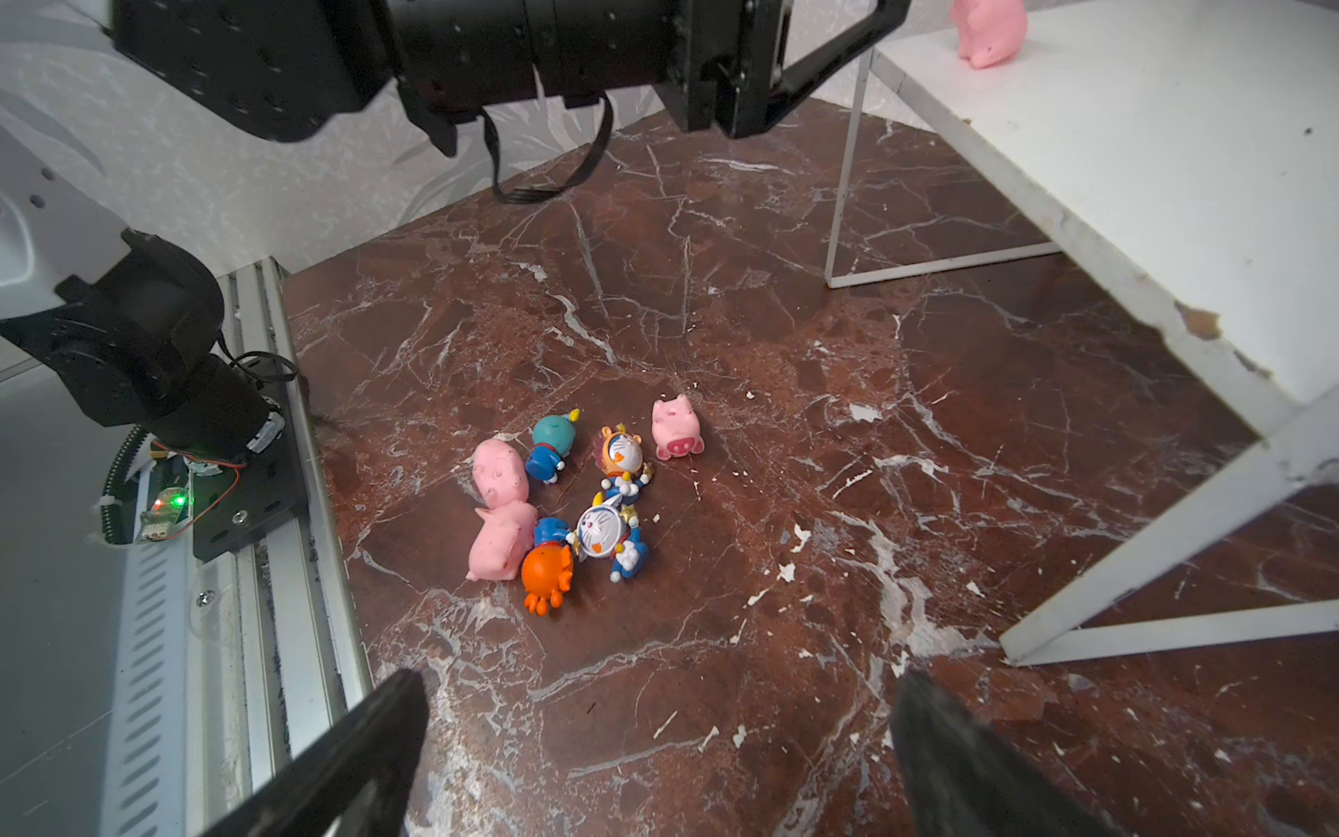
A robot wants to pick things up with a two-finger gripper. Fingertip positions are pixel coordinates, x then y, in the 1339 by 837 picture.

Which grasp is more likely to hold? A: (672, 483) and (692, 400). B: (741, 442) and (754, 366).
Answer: A

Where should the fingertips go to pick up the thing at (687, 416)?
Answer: [[659, 475], [699, 407]]

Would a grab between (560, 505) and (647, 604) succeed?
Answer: Yes

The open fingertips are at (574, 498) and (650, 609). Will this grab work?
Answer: Yes

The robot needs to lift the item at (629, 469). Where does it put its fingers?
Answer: [[570, 514], [617, 598]]

